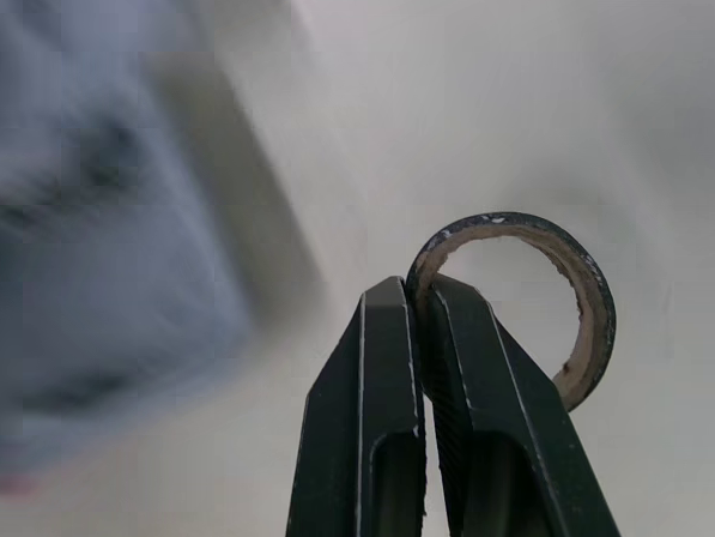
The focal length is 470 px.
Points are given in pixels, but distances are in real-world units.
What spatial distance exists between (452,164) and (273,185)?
5.1cm

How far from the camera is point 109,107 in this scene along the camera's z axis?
0.127 m

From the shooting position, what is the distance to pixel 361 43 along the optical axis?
0.135 meters

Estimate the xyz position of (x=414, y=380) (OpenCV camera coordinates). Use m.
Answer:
(0.008, 0.015, 0.064)

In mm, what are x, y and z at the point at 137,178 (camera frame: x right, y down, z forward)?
(-60, -25, 128)

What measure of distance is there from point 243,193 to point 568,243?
84mm

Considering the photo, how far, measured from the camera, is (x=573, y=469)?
2.19 inches

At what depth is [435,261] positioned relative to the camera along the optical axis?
0.292ft

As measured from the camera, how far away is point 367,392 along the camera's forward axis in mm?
62

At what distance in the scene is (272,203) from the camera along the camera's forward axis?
130 millimetres

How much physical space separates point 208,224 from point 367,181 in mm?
45

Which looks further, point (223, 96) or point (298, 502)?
point (223, 96)

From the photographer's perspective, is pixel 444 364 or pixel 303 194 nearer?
pixel 444 364

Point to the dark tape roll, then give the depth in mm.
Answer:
[583,296], 83 mm

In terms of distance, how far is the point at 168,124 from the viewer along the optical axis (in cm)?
12.9

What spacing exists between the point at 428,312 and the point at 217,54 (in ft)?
0.324

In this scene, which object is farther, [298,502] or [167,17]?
[167,17]

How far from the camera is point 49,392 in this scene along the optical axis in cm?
12.6
